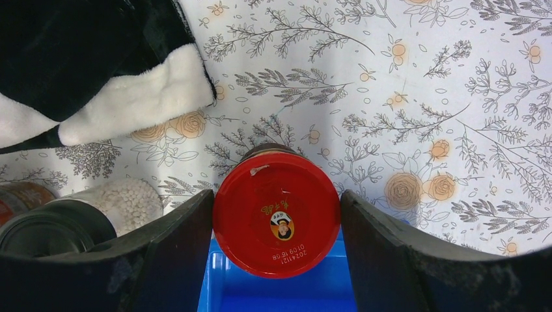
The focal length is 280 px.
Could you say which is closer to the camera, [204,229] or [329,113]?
[204,229]

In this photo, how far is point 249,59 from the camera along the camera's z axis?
0.866 ft

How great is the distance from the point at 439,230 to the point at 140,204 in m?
0.291

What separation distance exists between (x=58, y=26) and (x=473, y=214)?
408 millimetres

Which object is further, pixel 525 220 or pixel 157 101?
pixel 525 220

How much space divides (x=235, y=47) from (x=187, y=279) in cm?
22.0

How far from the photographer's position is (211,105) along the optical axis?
10.48 inches

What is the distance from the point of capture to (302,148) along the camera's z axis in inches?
10.80

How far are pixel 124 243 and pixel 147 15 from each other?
0.232 meters

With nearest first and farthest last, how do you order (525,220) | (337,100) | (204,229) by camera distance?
(204,229), (337,100), (525,220)

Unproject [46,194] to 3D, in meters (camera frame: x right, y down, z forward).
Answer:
(-0.215, 0.032, 0.258)

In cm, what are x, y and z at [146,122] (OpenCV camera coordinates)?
(-11.9, -3.3, 25.3)

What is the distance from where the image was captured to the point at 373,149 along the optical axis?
0.278 m

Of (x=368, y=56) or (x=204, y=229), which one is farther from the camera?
(x=368, y=56)

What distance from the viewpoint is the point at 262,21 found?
0.261 m

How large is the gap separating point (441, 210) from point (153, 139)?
11.62 inches

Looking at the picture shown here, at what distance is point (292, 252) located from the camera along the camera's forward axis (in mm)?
142

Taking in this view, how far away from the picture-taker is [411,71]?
0.273m

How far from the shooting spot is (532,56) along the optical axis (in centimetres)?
27.7

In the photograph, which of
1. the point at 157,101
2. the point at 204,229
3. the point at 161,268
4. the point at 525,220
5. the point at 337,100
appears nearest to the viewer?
the point at 161,268

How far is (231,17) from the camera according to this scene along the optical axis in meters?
0.260

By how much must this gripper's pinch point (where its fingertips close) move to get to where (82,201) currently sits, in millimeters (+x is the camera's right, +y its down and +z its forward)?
(-130, 10, 38)

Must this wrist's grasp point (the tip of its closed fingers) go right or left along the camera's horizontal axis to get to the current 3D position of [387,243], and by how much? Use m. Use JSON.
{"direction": "right", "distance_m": 0.032}

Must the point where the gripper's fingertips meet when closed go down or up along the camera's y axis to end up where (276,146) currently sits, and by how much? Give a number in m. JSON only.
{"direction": "up", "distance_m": 0.030}

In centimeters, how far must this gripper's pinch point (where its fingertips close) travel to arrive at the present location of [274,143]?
12.7

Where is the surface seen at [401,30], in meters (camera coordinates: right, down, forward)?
(0.118, -0.124, 0.268)
